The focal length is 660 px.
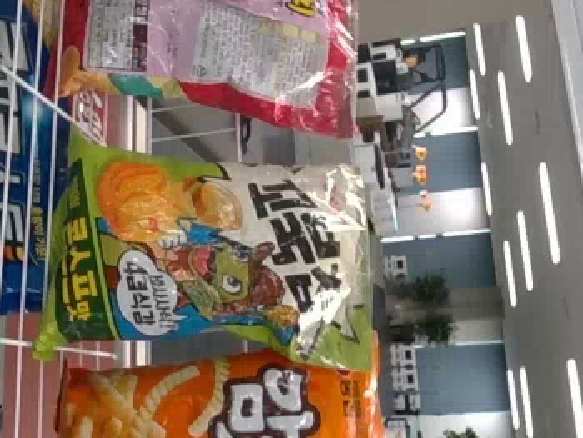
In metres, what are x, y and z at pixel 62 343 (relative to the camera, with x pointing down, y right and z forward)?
(0.075, -0.138, 0.386)

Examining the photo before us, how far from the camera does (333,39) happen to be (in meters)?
0.499

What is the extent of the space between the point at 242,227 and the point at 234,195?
1.06 inches

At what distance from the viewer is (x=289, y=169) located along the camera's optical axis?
19.47 inches

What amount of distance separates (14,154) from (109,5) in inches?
4.83

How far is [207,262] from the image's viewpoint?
407 millimetres

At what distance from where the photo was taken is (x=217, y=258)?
411 millimetres

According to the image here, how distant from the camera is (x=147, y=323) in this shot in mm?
385

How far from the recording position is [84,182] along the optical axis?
0.409m

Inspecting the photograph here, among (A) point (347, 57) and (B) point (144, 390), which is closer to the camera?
(B) point (144, 390)

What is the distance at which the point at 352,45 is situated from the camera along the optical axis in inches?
20.16

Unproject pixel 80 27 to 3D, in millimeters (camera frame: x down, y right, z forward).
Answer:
(-132, -145, 449)

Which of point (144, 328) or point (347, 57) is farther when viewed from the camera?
point (347, 57)

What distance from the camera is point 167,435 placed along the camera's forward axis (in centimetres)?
38.7

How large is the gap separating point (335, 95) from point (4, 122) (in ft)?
0.785

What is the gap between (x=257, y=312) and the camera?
0.404 meters

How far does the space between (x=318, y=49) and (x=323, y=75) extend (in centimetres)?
2.0

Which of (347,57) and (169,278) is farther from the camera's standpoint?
(347,57)

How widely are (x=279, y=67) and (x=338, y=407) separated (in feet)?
0.791

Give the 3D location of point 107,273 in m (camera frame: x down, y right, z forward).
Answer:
(0.033, -0.109, 0.384)

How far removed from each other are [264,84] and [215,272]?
14.9 cm
